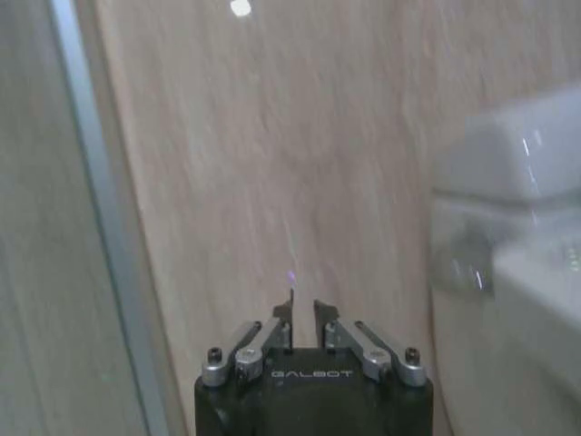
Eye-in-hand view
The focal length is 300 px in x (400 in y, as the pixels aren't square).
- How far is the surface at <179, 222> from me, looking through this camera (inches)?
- Around 14.4 inches.
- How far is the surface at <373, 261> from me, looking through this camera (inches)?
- Around 14.7 inches.
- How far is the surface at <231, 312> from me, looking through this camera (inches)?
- Around 14.5 inches.
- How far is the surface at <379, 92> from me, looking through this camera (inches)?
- Around 14.5 inches.
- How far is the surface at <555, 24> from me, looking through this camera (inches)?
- Around 14.8 inches.
